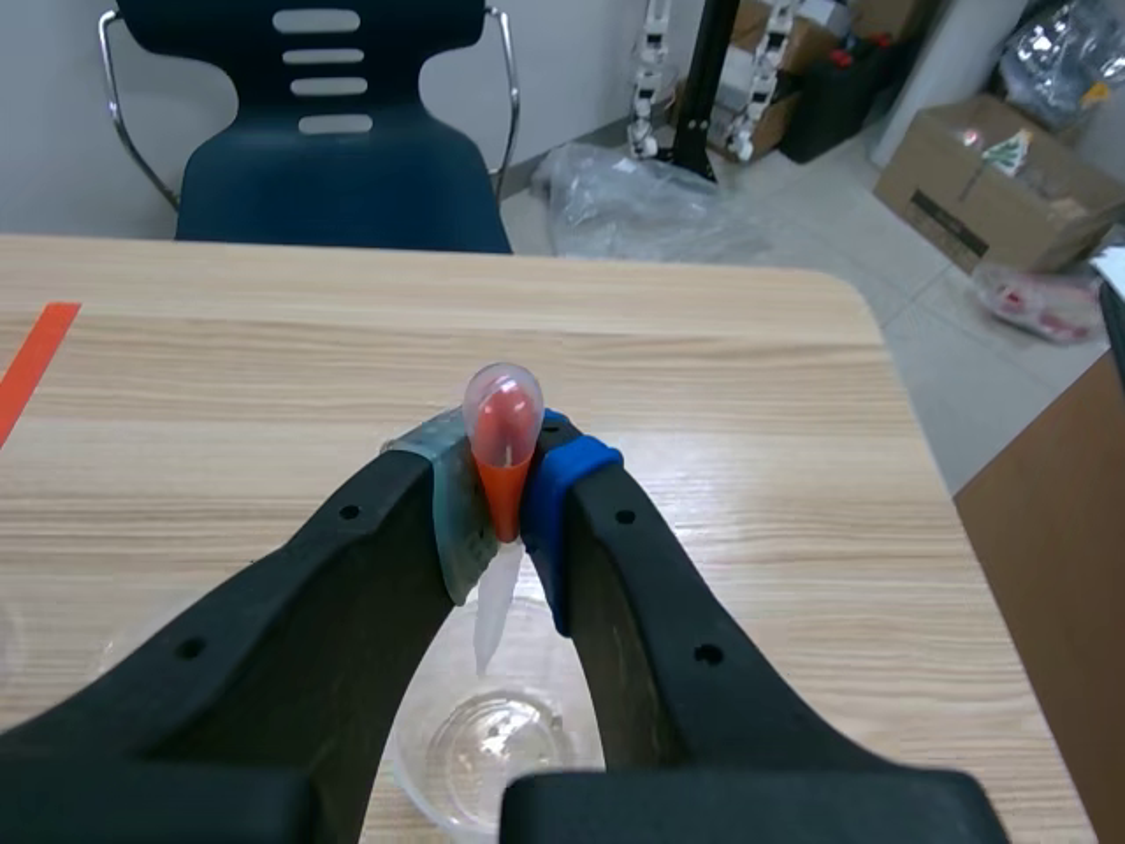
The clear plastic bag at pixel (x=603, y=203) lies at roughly 1.574 m from the camera.
